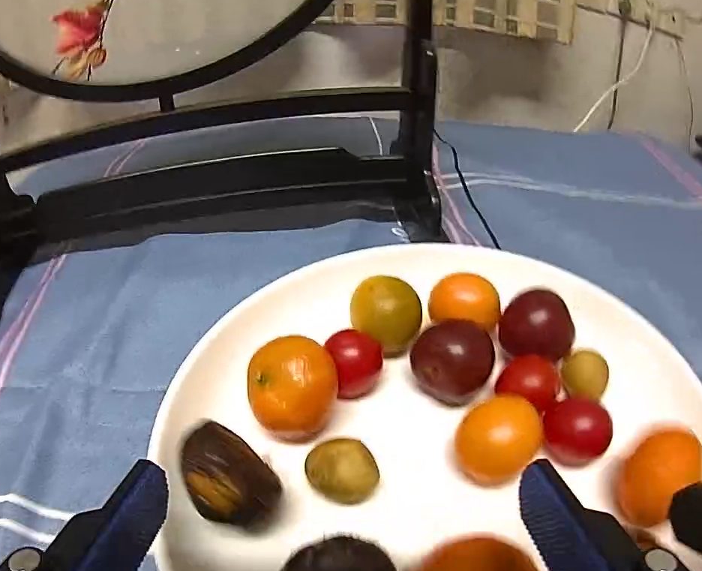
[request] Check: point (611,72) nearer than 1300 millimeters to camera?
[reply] Yes
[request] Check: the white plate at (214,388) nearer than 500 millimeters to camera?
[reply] Yes
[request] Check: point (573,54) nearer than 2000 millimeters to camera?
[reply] Yes
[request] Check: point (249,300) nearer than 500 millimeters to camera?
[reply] Yes
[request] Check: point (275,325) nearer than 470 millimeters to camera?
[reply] Yes
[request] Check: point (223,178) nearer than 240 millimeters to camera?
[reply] No
